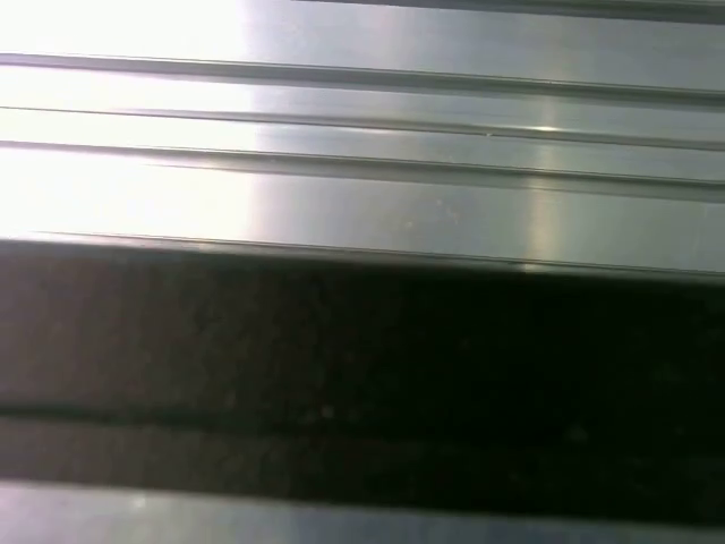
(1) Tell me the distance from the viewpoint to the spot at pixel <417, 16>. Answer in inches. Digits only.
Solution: 7.5
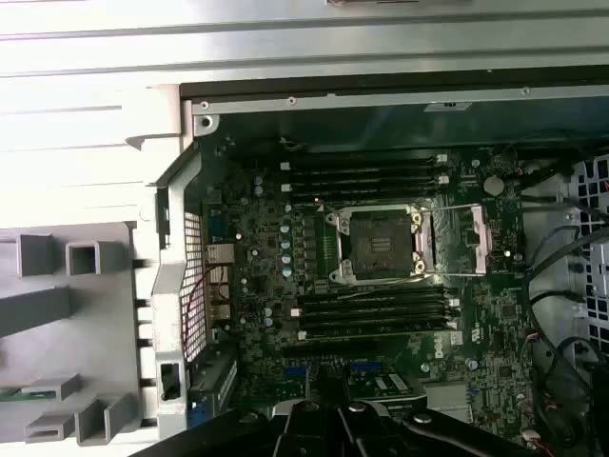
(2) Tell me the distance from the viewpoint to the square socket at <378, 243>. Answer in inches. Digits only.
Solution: 14.3
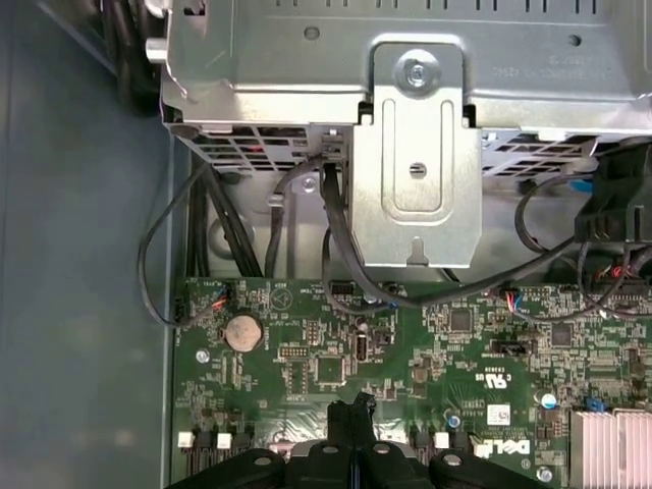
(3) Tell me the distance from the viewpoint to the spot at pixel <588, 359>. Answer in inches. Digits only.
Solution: 9.1
